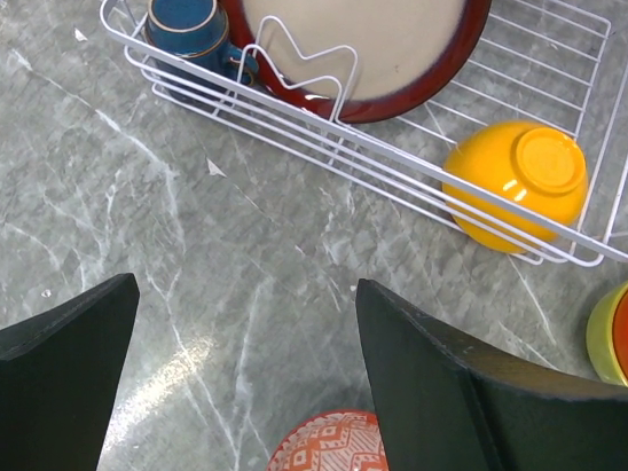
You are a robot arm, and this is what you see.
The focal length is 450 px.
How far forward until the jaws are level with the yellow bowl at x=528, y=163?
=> 16.9 cm
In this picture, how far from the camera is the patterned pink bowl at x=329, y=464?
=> 28.6 cm
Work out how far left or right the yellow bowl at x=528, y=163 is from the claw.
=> right 19.8 cm
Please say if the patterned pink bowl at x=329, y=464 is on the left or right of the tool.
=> right
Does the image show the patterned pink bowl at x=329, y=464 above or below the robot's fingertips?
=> below
